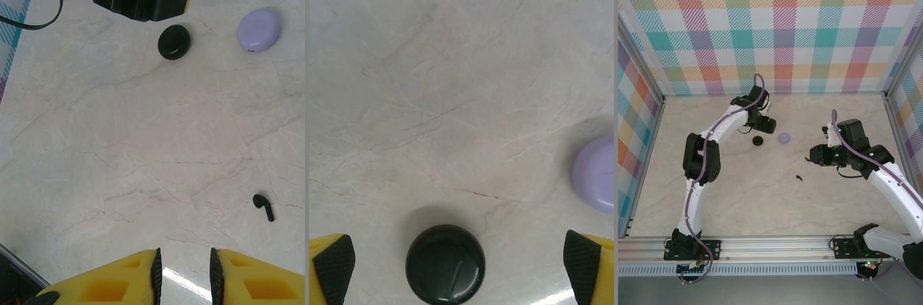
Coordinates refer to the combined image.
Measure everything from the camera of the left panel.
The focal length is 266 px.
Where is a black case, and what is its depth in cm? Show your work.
Location: (174, 41)
Edges: (161, 55), (187, 29)
Size in the image = √((187 - 161)² + (55 - 29)²) = 37 px
True size ≈ 4.9 cm
Depth = focal length × true size / size in the image = 266 × 4.9 / 37 = 35.2 cm
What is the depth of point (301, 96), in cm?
28.6
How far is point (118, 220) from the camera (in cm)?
38.9
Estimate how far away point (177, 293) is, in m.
0.323
